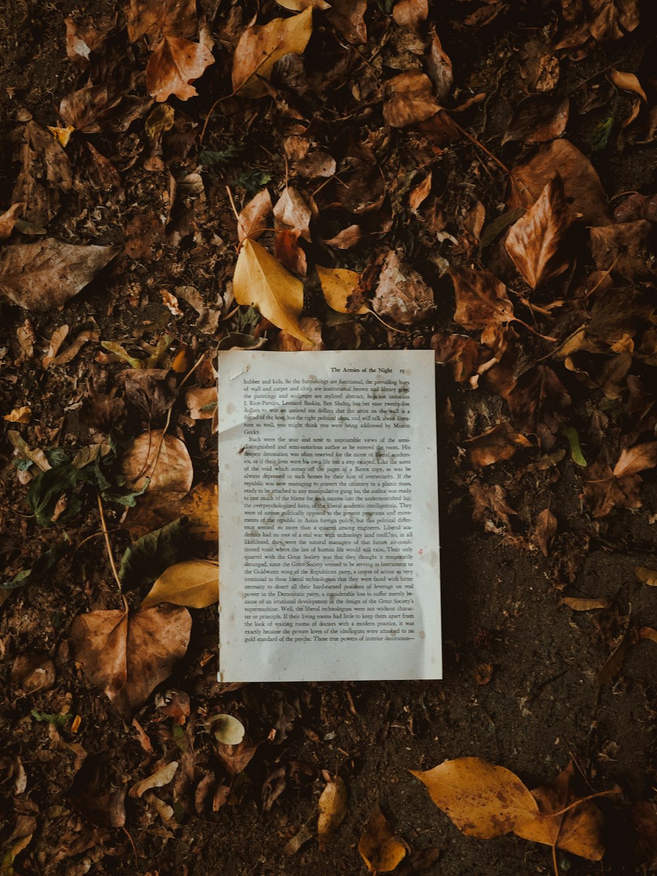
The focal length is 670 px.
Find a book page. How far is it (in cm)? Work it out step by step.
Position in the image: (327, 516)
Endpoints: (324, 353), (330, 679)
Span in the image = √((330 − 324)² + (679 − 353)²) = 326 px
Actual span ≈ 18.0 cm
Distance from the camera = focal length × actual span / span in the image = 670 × 18.0 / 326 = 37.0 cm
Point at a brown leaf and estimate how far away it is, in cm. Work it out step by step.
Position in the image: (479, 796)
Endpoints: (411, 770), (535, 817)
Span in the image = √((535 − 411)² + (817 − 770)²) = 133 px
Actual span ≈ 7.1 cm
Distance from the camera = focal length × actual span / span in the image = 670 × 7.1 / 133 = 35.8 cm
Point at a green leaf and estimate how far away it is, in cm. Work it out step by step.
Position in the image: (154, 554)
Endpoints: (122, 583), (188, 518)
Span in the image = √((188 − 122)² + (583 − 518)²) = 93 px
Actual span ≈ 5.0 cm
Distance from the camera = focal length × actual span / span in the image = 670 × 5.0 / 93 = 36.0 cm
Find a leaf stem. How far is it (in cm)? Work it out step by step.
Position in the image: (108, 541)
Endpoints: (96, 491), (119, 592)
Span in the image = √((119 − 96)² + (592 − 491)²) = 104 px
Actual span ≈ 5.7 cm
Distance from the camera = focal length × actual span / span in the image = 670 × 5.7 / 104 = 36.7 cm
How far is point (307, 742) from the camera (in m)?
0.364
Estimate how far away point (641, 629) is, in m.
0.367
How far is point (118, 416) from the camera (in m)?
0.365
